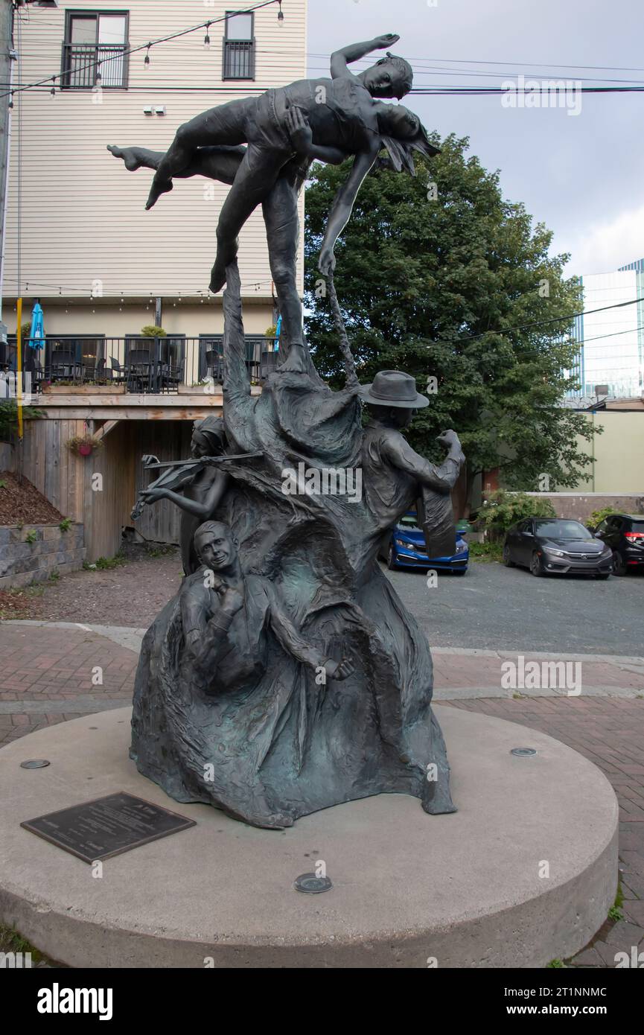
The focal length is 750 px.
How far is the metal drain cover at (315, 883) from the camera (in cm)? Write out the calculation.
Opposite edges: (294, 883), (332, 887)
Actual size ≈ 16.2 cm
Apparent size = √((332 - 294)² + (887 - 883)²) = 38 px
Distance from the camera = focal length · actual size / apparent size = 750 · 16.2 / 38 = 319.7 cm
